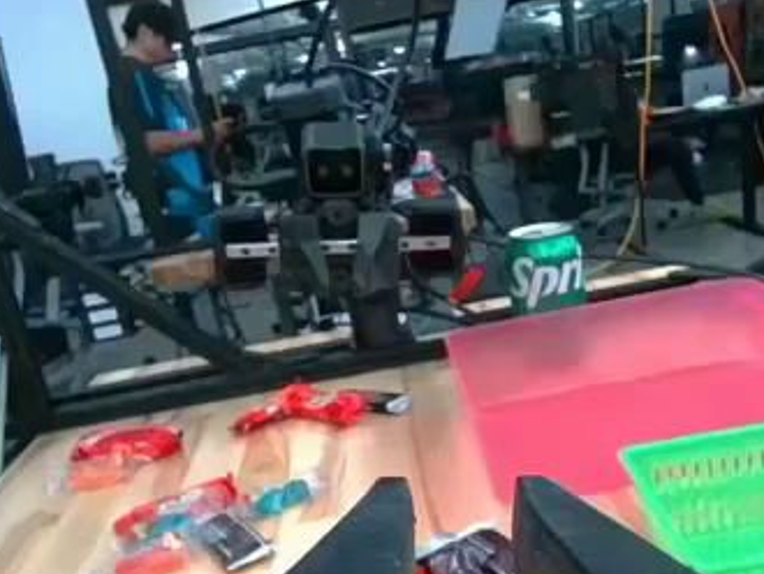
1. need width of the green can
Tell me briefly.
Measured across, the green can comes to 6.3 cm.
